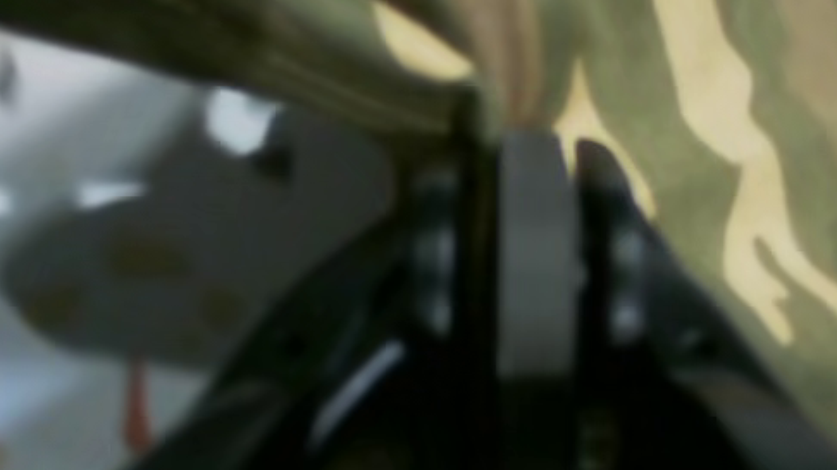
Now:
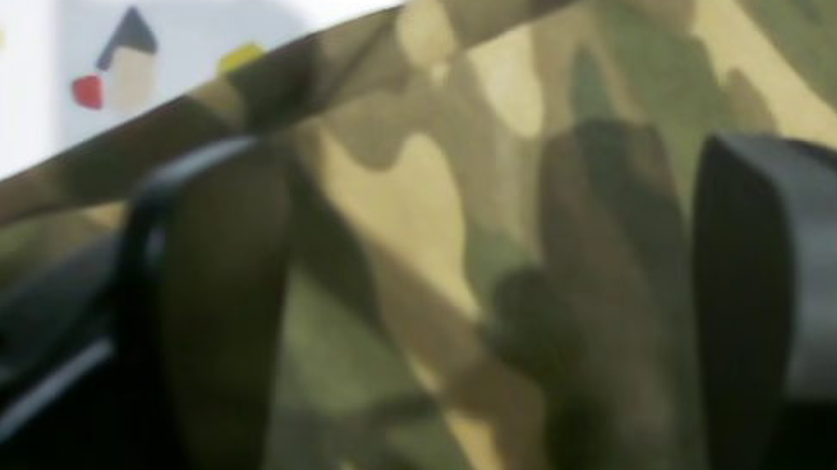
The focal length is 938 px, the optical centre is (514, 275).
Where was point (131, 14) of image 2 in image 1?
out of view
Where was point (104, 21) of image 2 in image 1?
out of view
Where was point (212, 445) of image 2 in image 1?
on the gripper
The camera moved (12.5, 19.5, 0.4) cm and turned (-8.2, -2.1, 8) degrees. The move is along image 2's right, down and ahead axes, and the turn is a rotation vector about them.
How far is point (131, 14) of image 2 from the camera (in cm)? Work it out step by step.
Same point in image 1: out of view, so can't triangulate
Estimated depth ≈ 15.6 cm
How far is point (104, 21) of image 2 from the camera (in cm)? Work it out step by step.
Same point in image 1: out of view, so can't triangulate
Estimated depth ≈ 15.6 cm
